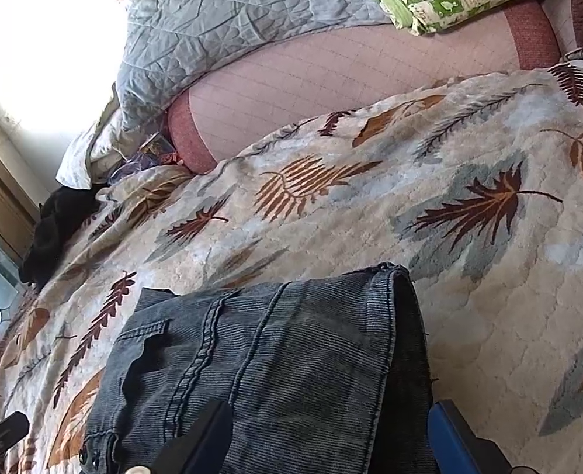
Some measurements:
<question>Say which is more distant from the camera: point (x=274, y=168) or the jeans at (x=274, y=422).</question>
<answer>point (x=274, y=168)</answer>
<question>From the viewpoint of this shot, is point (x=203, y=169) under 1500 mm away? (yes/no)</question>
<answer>Yes.</answer>
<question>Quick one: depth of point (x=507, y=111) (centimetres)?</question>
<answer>36.8</answer>
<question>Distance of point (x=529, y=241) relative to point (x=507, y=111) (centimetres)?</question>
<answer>24.2</answer>
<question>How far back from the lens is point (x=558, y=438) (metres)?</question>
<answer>0.114</answer>
